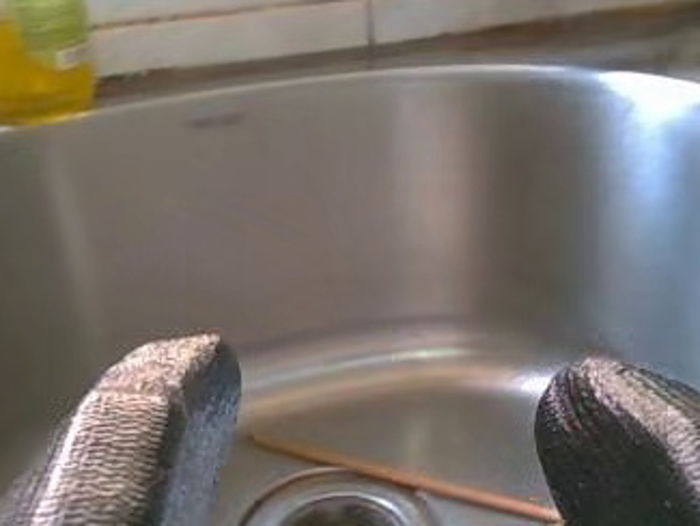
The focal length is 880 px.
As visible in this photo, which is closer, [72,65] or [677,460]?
[677,460]

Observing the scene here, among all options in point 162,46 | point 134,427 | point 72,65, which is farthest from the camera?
point 162,46

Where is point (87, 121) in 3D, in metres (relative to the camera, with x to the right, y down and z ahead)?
(-0.137, -0.074, 0.456)

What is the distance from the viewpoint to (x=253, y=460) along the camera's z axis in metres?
0.496

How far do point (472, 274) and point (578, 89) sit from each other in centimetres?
12.3

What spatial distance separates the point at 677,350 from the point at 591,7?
26.0 cm

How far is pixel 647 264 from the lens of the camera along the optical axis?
475 millimetres

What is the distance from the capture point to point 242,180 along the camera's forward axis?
0.498m

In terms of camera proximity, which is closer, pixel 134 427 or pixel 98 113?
pixel 134 427

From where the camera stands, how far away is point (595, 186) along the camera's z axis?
0.485 metres

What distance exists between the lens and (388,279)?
21.14 inches

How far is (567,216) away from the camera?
499 mm

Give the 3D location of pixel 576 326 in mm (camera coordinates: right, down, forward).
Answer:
(131, 37, 513)

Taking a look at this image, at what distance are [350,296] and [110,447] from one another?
1.541ft

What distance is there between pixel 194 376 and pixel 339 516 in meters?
0.395

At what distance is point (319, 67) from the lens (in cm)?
52.2

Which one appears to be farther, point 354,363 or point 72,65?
point 354,363

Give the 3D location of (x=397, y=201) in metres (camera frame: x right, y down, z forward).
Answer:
(0.028, -0.036, 0.522)

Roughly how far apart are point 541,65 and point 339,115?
11.7 cm

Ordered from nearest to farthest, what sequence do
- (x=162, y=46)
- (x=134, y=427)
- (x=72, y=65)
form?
(x=134, y=427) < (x=72, y=65) < (x=162, y=46)

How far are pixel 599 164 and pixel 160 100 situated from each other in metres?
0.241

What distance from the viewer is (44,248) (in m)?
0.450

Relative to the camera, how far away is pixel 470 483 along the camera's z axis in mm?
470
